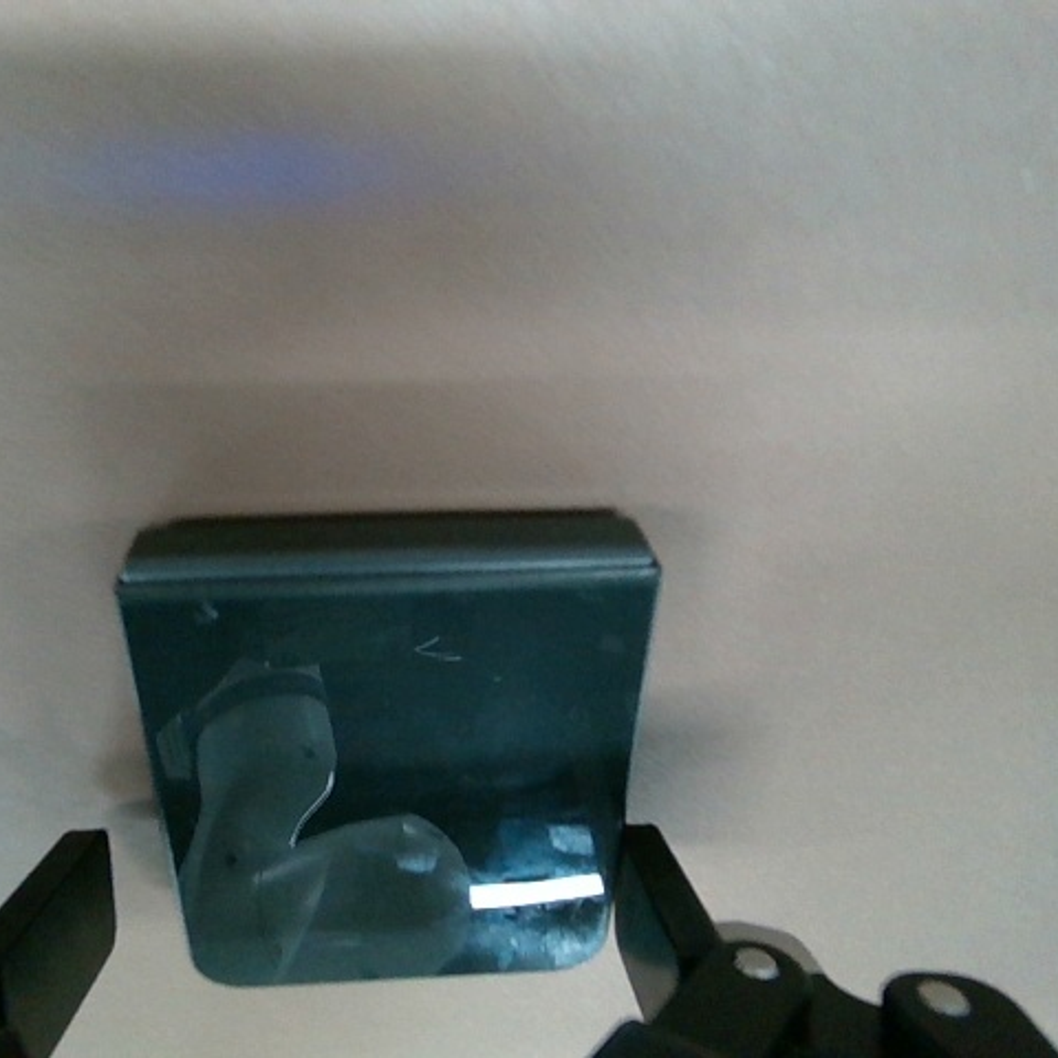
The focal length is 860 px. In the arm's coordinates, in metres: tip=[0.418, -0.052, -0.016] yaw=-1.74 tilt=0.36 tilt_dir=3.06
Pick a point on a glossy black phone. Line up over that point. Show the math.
Glossy black phone: pixel (395, 741)
Spot straight below the gripper: (363, 842)
Offset right in the image ≈ 0.007 m
Offset up in the image ≈ 0.043 m
Image right, in the arm's axes = (cos(yaw), sin(yaw)) = (cos(-1.74), sin(-1.74)) = (-0.168, -0.986)
Image up, in the arm's axes = (-sin(yaw), cos(yaw)) = (0.986, -0.168)
Move = offset right · image right + offset up · image up = 0.007 · (-0.168, -0.986) + 0.043 · (0.986, -0.168) = (0.041, -0.014) m
Goal = tip + move = (0.418, -0.052) + (0.041, -0.014) = (0.459, -0.066) m
Distance to move = √(0.041² + (-0.014)²) = 0.043 m
Lined up to begin with (within 0.02 m)? 0.043 ≥ 0.02, so no
